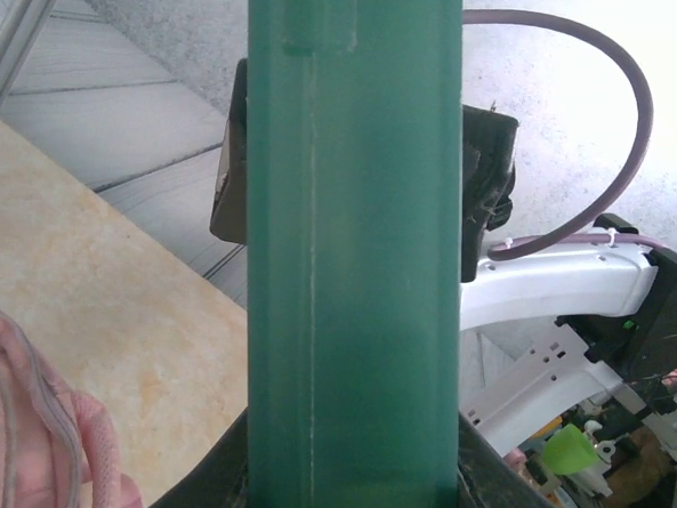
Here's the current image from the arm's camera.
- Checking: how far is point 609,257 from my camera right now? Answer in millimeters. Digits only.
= 346
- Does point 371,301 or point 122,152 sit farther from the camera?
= point 122,152
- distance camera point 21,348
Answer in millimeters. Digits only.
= 343
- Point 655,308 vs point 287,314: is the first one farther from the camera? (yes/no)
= yes
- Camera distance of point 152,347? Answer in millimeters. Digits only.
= 526
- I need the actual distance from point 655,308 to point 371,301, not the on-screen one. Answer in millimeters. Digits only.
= 369
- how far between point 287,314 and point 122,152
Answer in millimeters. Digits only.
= 741
